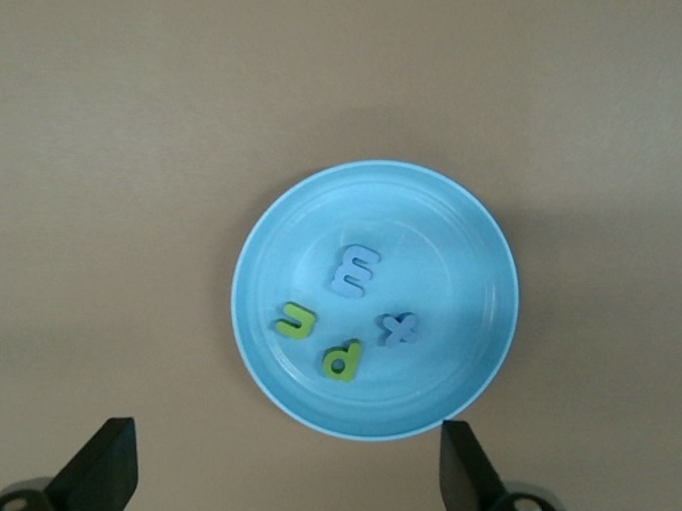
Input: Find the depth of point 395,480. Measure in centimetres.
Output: approximately 40.9 cm
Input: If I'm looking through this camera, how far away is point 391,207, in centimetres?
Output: approximately 37.2 cm
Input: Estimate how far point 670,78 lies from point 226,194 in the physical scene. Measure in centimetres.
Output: approximately 33.1 cm
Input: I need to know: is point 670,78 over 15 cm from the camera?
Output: yes
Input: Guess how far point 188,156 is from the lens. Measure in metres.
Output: approximately 0.363 m
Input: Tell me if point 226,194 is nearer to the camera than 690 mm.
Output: yes
